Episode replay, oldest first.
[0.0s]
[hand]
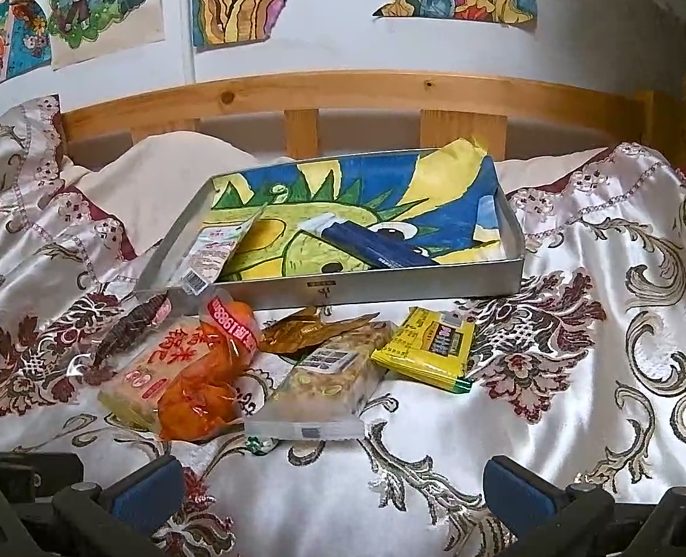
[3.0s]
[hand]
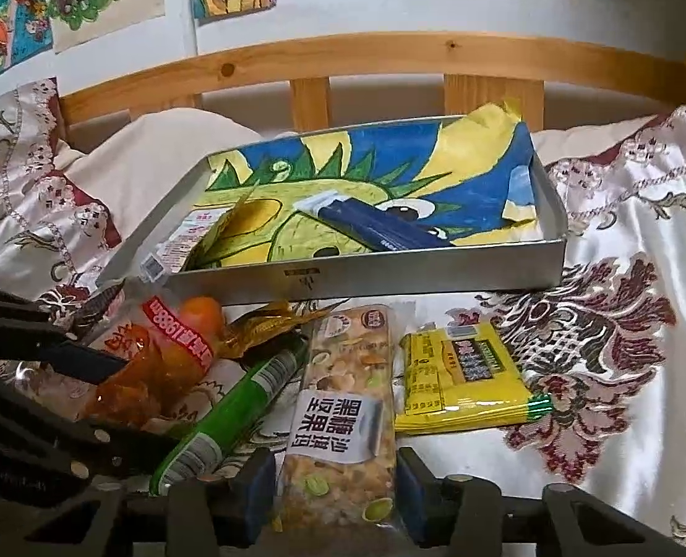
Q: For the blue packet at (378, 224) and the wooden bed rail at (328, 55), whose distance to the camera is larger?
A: The wooden bed rail.
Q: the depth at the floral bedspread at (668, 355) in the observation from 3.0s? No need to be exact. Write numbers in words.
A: Seventeen centimetres.
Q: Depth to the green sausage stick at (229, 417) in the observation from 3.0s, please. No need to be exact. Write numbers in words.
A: Nineteen centimetres.
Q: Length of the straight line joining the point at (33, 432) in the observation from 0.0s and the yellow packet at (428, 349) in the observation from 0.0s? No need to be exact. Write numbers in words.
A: Twenty-eight centimetres.
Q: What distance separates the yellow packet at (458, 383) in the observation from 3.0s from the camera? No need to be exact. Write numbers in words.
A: Eighteen centimetres.
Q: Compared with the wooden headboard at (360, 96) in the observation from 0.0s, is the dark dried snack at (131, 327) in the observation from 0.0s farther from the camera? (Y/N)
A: N.
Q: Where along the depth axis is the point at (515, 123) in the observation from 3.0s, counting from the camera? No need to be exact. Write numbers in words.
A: Forty-one centimetres.
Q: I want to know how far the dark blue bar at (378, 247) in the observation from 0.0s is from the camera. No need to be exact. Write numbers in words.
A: Forty-four centimetres.
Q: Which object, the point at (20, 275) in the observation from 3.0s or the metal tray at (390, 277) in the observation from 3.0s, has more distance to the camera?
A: The point at (20, 275) in the observation from 3.0s.
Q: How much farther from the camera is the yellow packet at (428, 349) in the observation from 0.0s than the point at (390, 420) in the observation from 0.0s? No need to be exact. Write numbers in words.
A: Four centimetres.
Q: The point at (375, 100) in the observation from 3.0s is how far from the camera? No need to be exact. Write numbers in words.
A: Fifty-five centimetres.
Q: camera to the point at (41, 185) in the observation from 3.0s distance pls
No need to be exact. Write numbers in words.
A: Forty-five centimetres.
